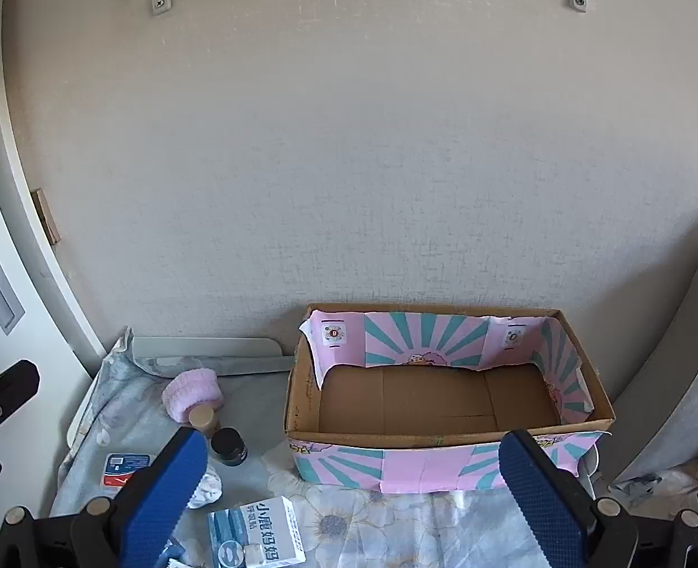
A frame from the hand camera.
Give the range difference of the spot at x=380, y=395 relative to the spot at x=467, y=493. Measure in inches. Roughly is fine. 4 in.
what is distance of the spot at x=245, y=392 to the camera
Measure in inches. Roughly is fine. 17 in.
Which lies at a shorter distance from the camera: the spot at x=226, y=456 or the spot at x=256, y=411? The spot at x=226, y=456.
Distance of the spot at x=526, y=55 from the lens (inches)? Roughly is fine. 11 in.
